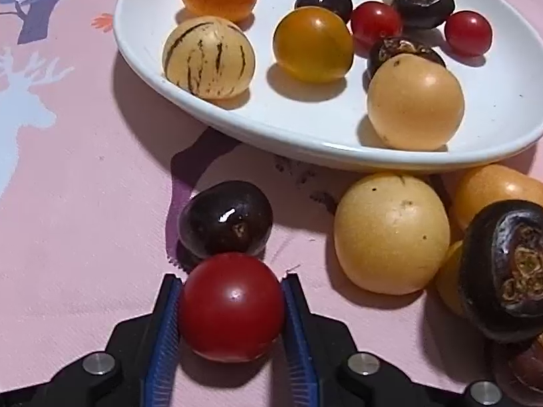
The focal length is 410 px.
Measured across, the red cherry tomato at 233,311 comes to 1.1in.
Straight-line distance, the white plate at 321,125 to the red cherry tomato at 233,311: 4.1in.
Of the red cherry tomato at 233,311 and the glossy dark purple fruit at 229,218, the more distant from the viewpoint is the glossy dark purple fruit.
